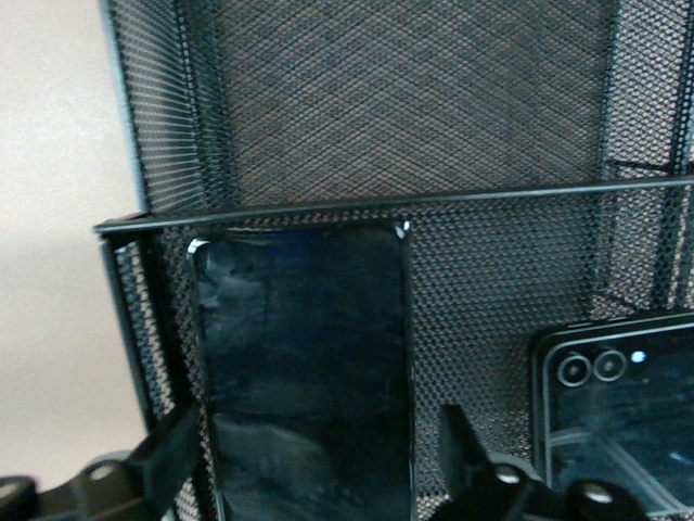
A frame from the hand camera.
Operator: Find the gripper displacement, left-right and up-down in the camera view, that aligns it with the point at (618, 418). Round it. Use a full sentence.
Robot: Relative to where the gripper currently aims, the point at (618, 418) lies 0.12 m to the right and 0.01 m down.
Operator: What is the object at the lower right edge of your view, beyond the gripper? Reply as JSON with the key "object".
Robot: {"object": "phone"}
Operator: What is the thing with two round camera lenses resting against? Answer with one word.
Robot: Mesh
Operator: How far apart are the jaw tips and the long black phone at (304, 358)? Round it. Use a full sentence.
Robot: The Euclidean distance from the gripper fingertips to the long black phone at (304, 358) is 0.04 m.
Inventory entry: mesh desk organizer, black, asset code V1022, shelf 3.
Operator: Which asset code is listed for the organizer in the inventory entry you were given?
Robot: Asset code V1022
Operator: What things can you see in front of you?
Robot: I can see two dark phones, a black mesh organizer, a pale plain surface and the black gripper fingers.
